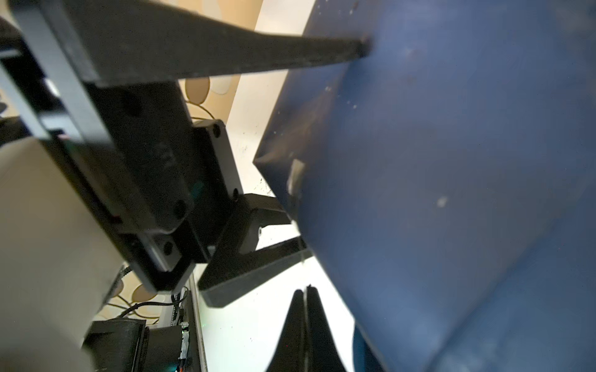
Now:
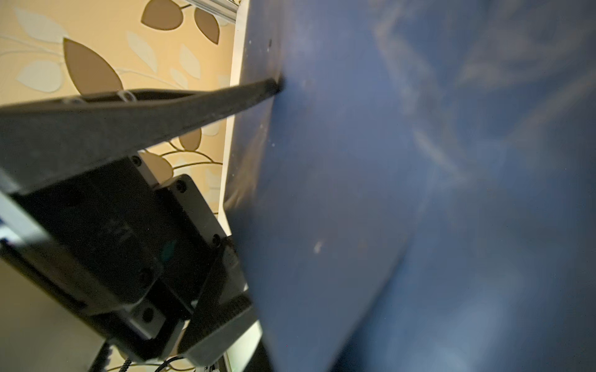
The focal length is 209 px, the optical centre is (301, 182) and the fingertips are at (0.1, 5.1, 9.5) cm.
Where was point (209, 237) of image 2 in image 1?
[230, 190]
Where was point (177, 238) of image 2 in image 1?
[203, 182]
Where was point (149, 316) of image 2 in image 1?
[168, 250]
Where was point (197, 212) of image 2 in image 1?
[224, 162]
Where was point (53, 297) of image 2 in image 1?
[87, 206]
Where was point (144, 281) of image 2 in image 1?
[178, 213]
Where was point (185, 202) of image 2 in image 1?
[217, 148]
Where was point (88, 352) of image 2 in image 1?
[112, 269]
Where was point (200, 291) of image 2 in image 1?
[218, 238]
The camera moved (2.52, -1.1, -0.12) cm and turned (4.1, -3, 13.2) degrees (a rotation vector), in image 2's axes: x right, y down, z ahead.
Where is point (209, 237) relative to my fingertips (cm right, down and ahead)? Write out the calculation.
Same point in image 1: (230, 190)
Lens distortion: small
Without the rotation = (230, 190) rotated by (-4.1, 3, -13.2) degrees = (247, 219)
Shift in x = 247 - 209 = 38 px
Pixels from centre = 247 - 301 = -54 px
Depth = (focal length * move right - pixels from centre * move ahead) / shift = (209 * 2.52 - (-54) * (-0.12)) / 38 = (526.68 - 6.48) / 38 = 520.2 / 38 = 13.7 cm
Right of the camera ≈ -6.1 cm
Down from the camera ≈ 3.4 cm
From the fingertips = (right, down, depth) - fingertips = (-6.1, 3.4, 13.7) - (0.1, 5.1, 9.5) = (-6.2, -1.7, 4.2) cm
Between the fingers? no
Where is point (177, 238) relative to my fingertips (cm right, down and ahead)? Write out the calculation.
Same point in image 1: (203, 182)
Lens distortion: small
Without the rotation = (203, 182) rotated by (-4.1, 3, -13.2) degrees = (220, 217)
Shift in x = 220 - 177 = 43 px
Pixels from centre = 220 - 301 = -81 px
Depth = (focal length * move right - pixels from centre * move ahead) / shift = (209 * 2.52 - (-81) * (-0.12)) / 43 = (526.68 - 9.72) / 43 = 516.96 / 43 = 12.0 cm
Right of the camera ≈ -7.2 cm
Down from the camera ≈ 3.0 cm
From the fingertips = (right, down, depth) - fingertips = (-7.2, 3.0, 12.0) - (0.1, 5.1, 9.5) = (-7.3, -2.1, 2.5) cm
Between the fingers? no
